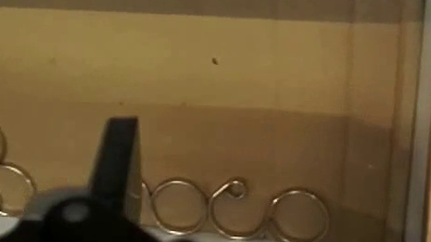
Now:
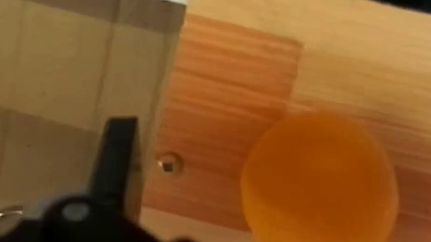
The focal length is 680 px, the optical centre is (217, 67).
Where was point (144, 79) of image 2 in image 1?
[382, 64]
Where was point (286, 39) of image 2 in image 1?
out of view
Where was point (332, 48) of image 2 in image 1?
out of view
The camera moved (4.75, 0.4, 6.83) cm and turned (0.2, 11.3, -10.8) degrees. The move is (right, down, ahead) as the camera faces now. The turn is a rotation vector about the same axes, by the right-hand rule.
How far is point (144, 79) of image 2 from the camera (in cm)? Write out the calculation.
In image 1: (382, 64)
Lens distortion: small
Corrected for the turn = (382, 64) rotated by (-0.2, -11.3, 10.8) degrees = (243, 84)
Disparity in x = 243 - 144 = 99 px
Pixels from centre = 243 - 217 = 26 px
Depth = (focal length * move right - pixels from centre * move ahead) / disparity = (680 * 4.75 - 26 * 6.83) / 99 = (3230 - 177.58) / 99 = 3052.42 / 99 = 30.8 cm
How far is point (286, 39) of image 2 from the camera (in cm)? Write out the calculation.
In image 1: out of view, so can't triangulate
Depth: about 20.3 cm
